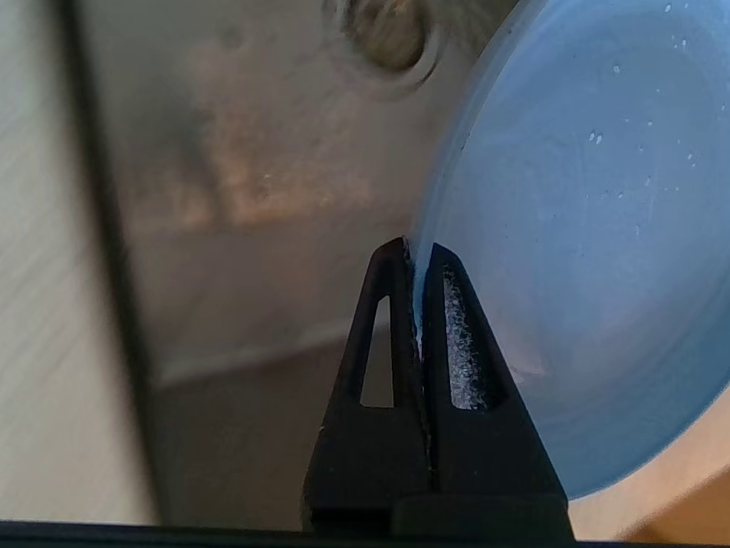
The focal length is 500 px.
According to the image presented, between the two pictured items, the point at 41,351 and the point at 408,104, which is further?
the point at 408,104

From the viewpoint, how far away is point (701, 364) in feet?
0.712

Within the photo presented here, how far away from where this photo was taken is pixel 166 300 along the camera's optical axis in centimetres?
40.2

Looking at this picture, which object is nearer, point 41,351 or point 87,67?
point 41,351

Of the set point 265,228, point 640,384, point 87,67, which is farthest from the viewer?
point 265,228

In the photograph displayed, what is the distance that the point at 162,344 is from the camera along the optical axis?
40.2cm

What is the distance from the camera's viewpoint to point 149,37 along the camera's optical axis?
36.5cm

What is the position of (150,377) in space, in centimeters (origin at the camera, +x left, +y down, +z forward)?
(17.1, 8.3, 39.4)

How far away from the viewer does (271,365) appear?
43.9 centimetres

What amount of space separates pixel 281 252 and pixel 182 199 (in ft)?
0.313

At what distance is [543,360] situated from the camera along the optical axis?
187 millimetres

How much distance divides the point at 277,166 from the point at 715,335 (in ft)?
1.108

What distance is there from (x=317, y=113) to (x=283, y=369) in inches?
9.01

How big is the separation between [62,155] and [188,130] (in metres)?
0.137

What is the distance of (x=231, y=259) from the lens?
42.6 cm

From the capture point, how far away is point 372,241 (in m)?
0.496

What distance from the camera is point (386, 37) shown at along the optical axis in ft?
1.526

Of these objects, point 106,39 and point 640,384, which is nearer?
point 640,384

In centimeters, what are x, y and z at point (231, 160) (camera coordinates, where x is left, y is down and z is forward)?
(11.1, -9.4, 41.3)

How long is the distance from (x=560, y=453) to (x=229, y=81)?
0.359 metres

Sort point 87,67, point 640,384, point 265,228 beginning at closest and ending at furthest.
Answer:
point 640,384 → point 87,67 → point 265,228

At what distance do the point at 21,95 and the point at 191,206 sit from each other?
15.2cm

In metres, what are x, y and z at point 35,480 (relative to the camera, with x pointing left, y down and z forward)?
(0.152, 0.096, 0.226)
